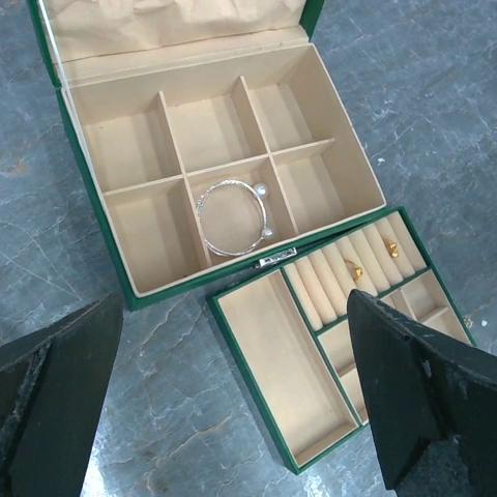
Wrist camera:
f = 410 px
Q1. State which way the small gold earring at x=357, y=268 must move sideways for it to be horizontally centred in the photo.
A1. Left

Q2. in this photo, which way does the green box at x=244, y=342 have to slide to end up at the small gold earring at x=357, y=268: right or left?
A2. Right

